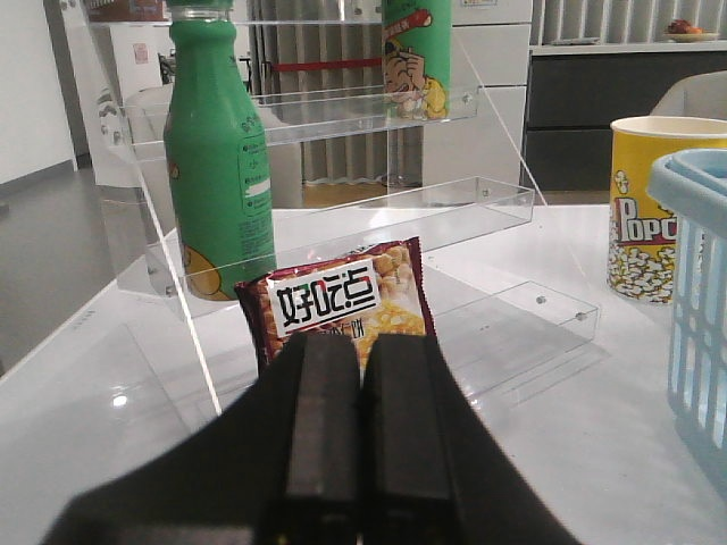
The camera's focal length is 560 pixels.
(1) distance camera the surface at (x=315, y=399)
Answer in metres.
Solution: 0.088 m
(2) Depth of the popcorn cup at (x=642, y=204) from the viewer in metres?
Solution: 0.549 m
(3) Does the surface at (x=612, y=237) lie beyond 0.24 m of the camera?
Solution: Yes
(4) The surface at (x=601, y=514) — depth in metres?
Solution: 0.332 m
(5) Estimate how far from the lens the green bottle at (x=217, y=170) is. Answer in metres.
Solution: 0.352 m
